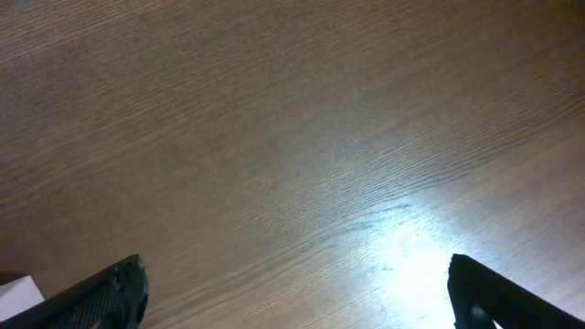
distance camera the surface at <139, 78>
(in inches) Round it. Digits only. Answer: 10
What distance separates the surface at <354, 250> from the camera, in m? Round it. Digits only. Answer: 0.32
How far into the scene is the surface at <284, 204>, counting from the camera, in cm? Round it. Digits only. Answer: 30
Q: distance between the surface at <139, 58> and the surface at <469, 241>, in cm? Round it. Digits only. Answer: 40
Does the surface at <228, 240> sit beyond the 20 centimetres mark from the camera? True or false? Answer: True.
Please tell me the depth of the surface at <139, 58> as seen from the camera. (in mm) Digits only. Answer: 248
